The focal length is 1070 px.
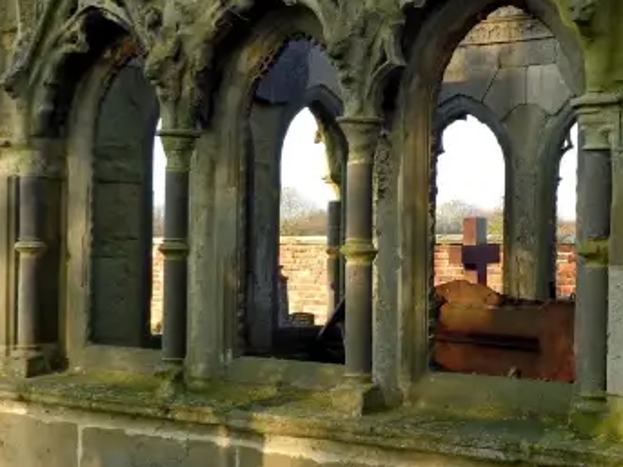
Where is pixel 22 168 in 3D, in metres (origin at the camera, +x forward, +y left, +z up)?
(7.26, 1.89, 0.43)

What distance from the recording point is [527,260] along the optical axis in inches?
426

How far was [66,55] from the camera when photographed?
7.06 m

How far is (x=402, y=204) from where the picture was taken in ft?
18.5

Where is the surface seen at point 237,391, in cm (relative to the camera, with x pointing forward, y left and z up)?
(623, 42, -91)

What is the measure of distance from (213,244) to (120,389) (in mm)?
1056

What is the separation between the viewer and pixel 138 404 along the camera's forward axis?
6.31 metres

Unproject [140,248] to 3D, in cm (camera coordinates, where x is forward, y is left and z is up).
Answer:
(752, 117, -10)

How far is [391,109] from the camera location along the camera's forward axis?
5639mm

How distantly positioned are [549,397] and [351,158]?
1.60 m

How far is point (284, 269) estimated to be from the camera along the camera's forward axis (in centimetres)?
2031

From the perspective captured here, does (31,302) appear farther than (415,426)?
Yes

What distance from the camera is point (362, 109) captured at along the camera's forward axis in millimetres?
5543

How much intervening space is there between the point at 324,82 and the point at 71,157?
10.3 ft

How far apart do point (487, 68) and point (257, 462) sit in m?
6.36

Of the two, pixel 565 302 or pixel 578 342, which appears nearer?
pixel 578 342

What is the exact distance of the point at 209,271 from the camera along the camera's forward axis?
6463 mm

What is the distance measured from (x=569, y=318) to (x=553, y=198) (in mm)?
4466

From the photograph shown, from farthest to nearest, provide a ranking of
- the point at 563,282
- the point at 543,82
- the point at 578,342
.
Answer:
1. the point at 563,282
2. the point at 543,82
3. the point at 578,342

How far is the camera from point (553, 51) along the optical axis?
10546 millimetres

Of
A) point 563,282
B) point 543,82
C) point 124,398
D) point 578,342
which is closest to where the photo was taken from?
point 578,342

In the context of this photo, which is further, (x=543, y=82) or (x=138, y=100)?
(x=543, y=82)

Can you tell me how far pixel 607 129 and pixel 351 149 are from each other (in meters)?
1.47
